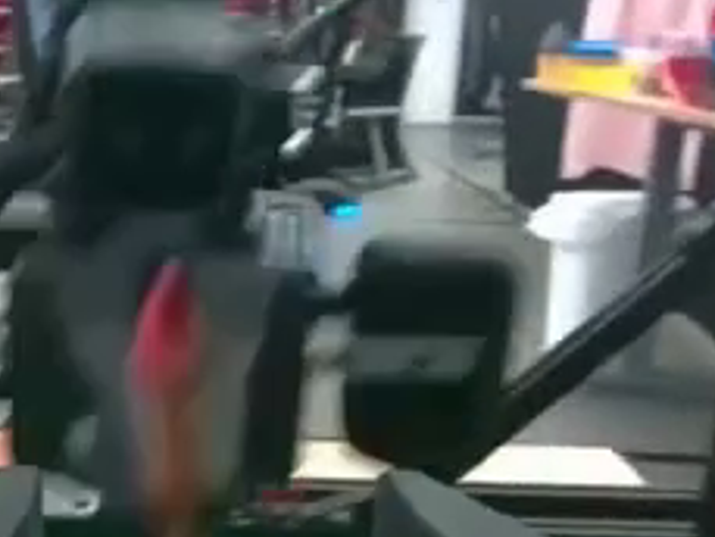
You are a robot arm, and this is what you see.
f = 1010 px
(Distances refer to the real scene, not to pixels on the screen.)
How far are pixel [638, 23] and pixel [613, 151] from each other? A rough figure will do.
Around 0.5 metres, point to point.
Please determine how far apart pixel [376, 460] and pixel [616, 163] are. A rough figure will do.
About 3.8 metres apart.
How far does the camera sit from pixel [613, 151]? A rough figure will do.
3.9 metres, roughly.
